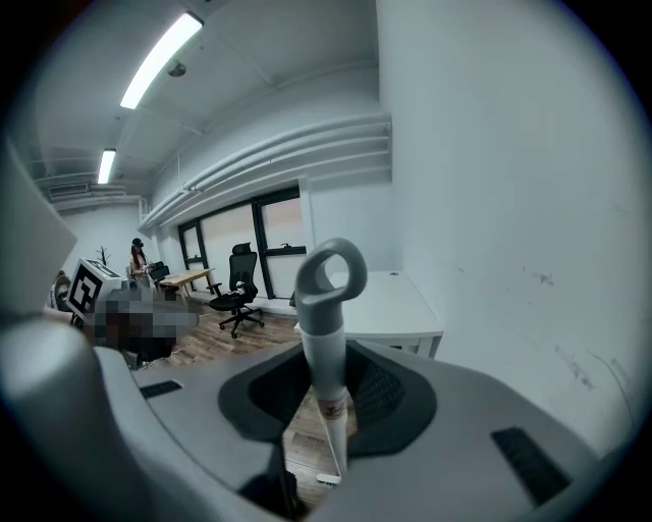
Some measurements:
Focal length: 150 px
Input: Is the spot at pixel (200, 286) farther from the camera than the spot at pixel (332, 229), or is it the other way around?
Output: spot at pixel (200, 286)
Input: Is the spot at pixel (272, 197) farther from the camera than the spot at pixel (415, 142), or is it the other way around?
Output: spot at pixel (272, 197)
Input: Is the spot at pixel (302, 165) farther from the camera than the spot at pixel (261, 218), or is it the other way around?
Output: spot at pixel (261, 218)
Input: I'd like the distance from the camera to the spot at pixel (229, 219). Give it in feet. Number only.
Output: 8.1
